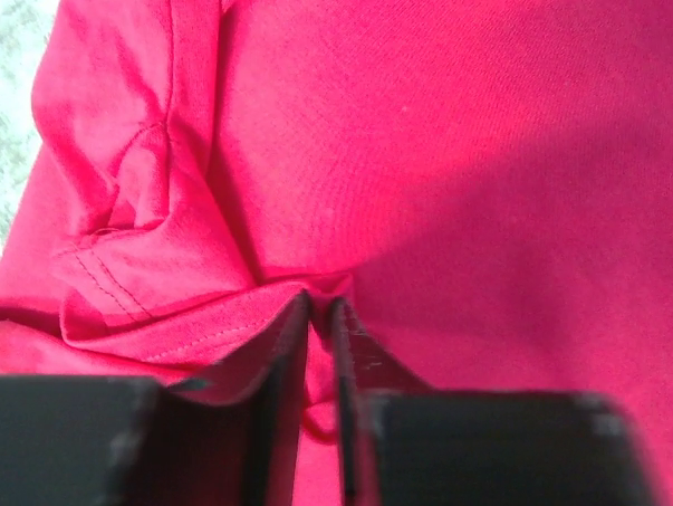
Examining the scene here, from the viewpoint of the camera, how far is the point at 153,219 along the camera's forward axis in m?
0.131

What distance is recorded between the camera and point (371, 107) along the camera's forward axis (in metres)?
0.128

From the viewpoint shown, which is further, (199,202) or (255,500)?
(199,202)

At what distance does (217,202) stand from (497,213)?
3.55 inches

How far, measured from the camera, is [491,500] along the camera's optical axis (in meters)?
0.029

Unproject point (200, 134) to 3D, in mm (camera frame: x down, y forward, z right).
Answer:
(-36, 133, -42)

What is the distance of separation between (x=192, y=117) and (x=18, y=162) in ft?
0.266

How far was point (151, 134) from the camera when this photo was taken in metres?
0.126

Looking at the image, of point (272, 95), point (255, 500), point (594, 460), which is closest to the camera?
point (594, 460)

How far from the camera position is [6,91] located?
152 millimetres

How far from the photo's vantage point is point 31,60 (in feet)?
0.480

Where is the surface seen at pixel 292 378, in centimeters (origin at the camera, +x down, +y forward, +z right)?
(2.8, 9.7, -1.0)

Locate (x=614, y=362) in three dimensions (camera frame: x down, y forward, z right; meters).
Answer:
(0.036, 0.141, 0.091)

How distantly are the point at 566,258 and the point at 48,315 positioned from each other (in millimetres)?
184

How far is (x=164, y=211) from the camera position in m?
0.130

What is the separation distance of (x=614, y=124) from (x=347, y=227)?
8.1 centimetres

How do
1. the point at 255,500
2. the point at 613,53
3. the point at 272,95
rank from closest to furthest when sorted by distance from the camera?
the point at 255,500 → the point at 613,53 → the point at 272,95

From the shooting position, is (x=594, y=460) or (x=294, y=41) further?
(x=294, y=41)

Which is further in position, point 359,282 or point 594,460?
point 359,282

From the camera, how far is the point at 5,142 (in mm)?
159

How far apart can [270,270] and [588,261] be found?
3.98 inches

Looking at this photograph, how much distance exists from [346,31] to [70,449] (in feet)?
0.399

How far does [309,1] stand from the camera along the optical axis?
0.122 meters
